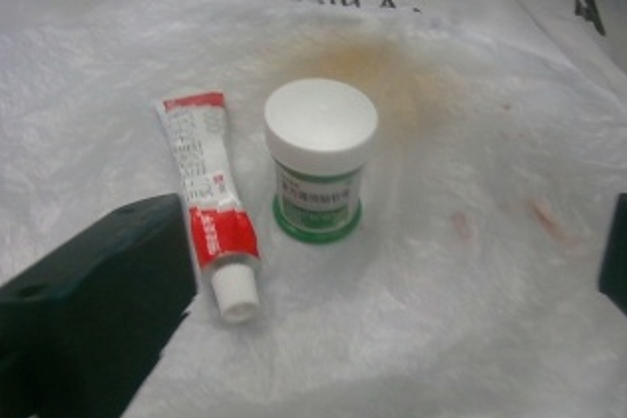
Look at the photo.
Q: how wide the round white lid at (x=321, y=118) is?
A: Close to 3.9 centimetres.
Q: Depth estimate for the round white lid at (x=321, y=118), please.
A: Roughly 15.4 centimetres.
